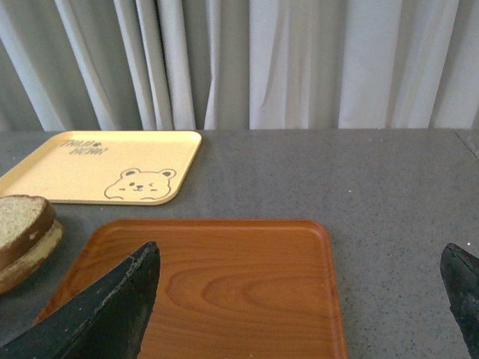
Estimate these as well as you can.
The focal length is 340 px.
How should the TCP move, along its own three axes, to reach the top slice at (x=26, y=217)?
left by 11.0 inches / down by 6.1 inches / forward by 8.7 inches
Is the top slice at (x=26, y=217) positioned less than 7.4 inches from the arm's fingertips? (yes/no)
no
